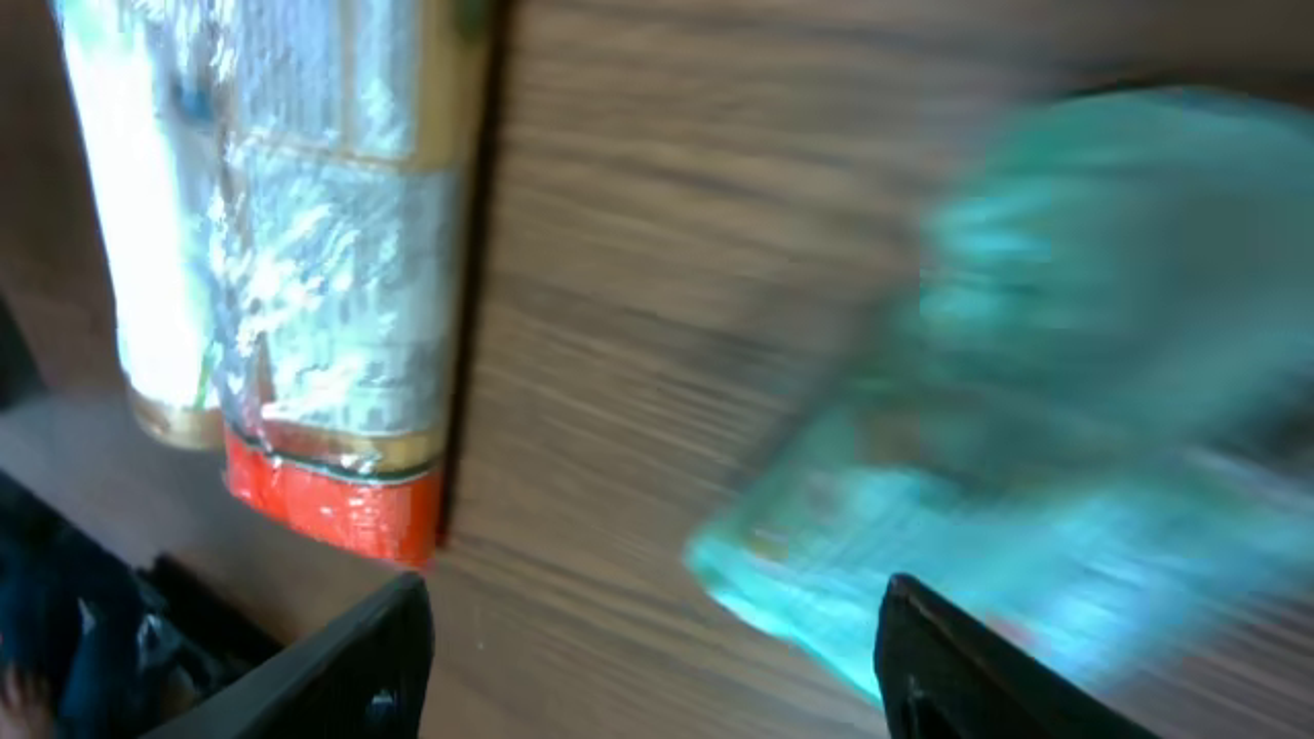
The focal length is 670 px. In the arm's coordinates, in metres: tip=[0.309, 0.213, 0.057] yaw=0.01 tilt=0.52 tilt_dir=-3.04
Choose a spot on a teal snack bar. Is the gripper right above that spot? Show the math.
Teal snack bar: at (1027, 475)
Where the gripper would land: (805, 403)
Offset right in the image ≈ 0.045 m
Offset up in the image ≈ -0.002 m
Image right, in the arm's axes = (cos(yaw), sin(yaw)) = (cos(0.01), sin(0.01)) = (1.000, 0.010)
Image up, in the arm's axes = (-sin(yaw), cos(yaw)) = (-0.010, 1.000)
Move = offset right × image right + offset up × image up = 0.045 × (1.000, 0.010) + (-0.002) × (-0.010, 1.000) = (0.045, -0.002) m
Goal = tip + move = (0.309, 0.213) + (0.045, -0.002) = (0.354, 0.211) m
Length of the move = √(0.045² + (-0.002)²) = 0.045 m
Lined up (within 0.02 m)? 0.045 ≥ 0.02, so no
